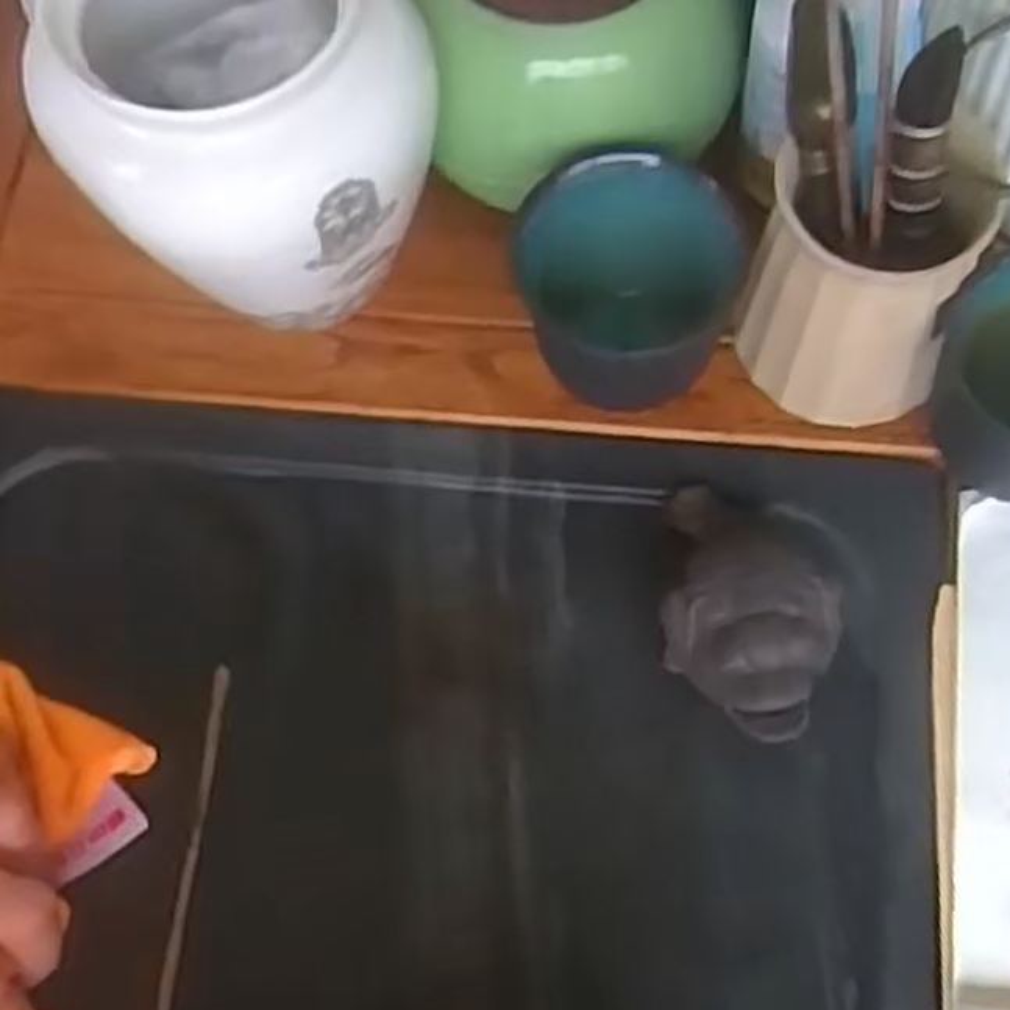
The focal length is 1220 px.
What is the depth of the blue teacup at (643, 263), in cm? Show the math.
Edges: (627, 147), (627, 411)
Physical span: about 9.2 cm
Apparent span = 411 - 147 = 264 px
Depth = focal length * physical span / apparent span = 1220 * 9.2 / 264 = 42.5 cm
